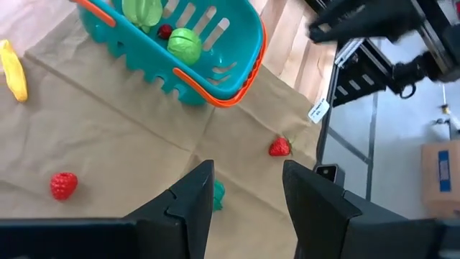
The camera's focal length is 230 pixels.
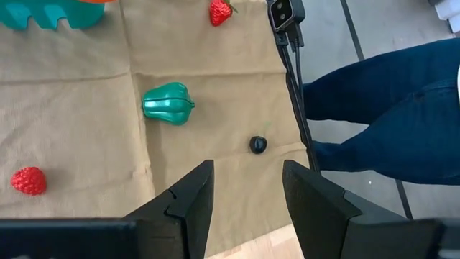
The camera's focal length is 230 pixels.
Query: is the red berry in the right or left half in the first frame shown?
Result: left
